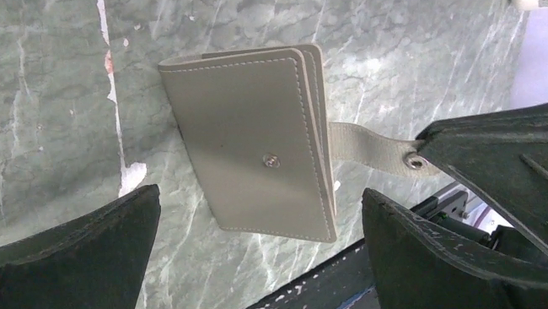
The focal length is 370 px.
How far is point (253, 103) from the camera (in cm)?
15.6
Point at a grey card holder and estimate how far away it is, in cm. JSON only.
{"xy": [264, 143], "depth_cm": 16.7}
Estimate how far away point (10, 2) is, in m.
0.135
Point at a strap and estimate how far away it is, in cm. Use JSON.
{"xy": [386, 154], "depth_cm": 15.9}
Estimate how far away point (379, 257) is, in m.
0.123
